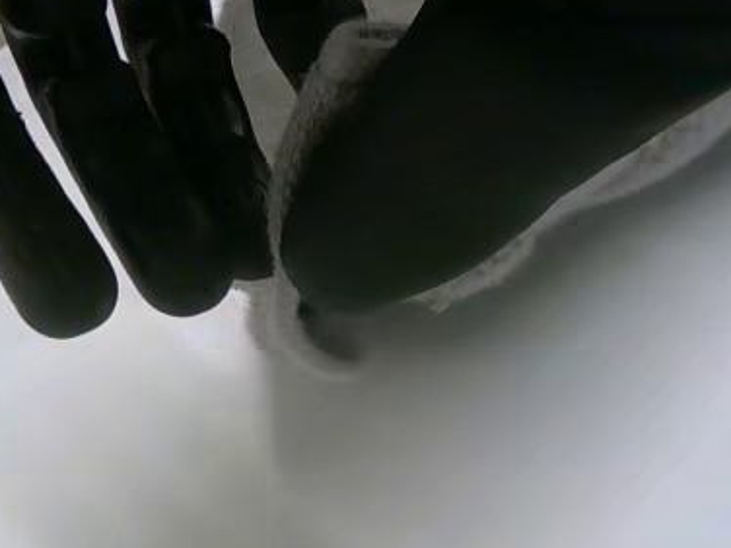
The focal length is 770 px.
From the camera's viewpoint, the farther of the surface at (654, 475) and the surface at (605, 315) is the surface at (605, 315).
Between the surface at (475, 527) and the surface at (166, 401), the greater distance from the camera belongs to the surface at (166, 401).
Measured in 3D, the distance from the surface at (212, 405) to the surface at (696, 220) is 19.2 cm.
As the crow flies, the surface at (654, 475) to the surface at (475, 527) is 5.3 cm.
The camera is separated from the surface at (475, 395) by 26.4 cm.
Straight-line distance, the surface at (475, 395) to the surface at (605, 315): 5.3 cm.
The surface at (212, 405) sits 29.7 cm from the camera.
